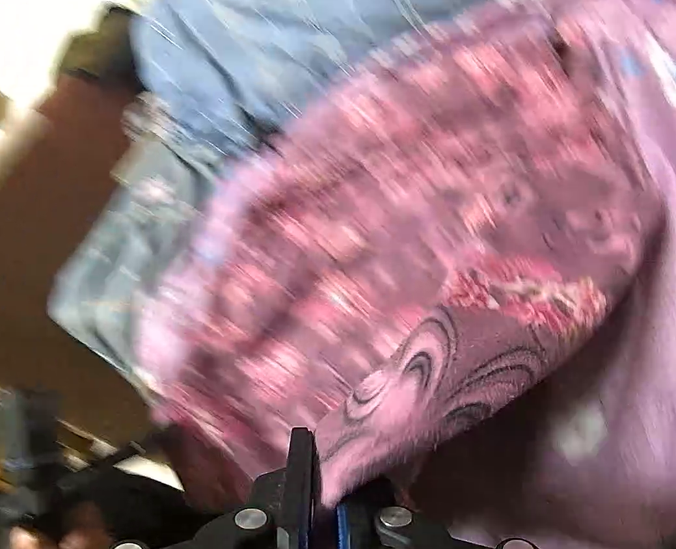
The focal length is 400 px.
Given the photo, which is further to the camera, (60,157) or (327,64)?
(60,157)

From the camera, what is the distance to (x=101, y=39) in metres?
0.85

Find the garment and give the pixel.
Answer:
(405, 254)

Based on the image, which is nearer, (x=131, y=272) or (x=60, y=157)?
(x=131, y=272)

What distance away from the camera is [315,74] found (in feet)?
2.08

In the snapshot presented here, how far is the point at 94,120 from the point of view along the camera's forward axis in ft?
2.88

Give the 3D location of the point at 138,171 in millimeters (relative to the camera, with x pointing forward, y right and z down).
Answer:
(895, -491, -275)

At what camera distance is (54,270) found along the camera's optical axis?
2.509ft

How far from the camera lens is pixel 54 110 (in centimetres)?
78.9

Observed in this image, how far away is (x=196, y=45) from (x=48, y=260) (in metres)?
0.58

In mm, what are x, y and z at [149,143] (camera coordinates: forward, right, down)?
(941, -490, -366)

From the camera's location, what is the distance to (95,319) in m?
0.59

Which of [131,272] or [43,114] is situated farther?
[43,114]

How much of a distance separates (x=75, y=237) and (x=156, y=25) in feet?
1.77

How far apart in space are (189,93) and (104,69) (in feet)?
1.21

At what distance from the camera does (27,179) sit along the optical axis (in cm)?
72.6

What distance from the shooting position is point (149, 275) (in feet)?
2.04

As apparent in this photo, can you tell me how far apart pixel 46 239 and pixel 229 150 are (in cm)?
48.3
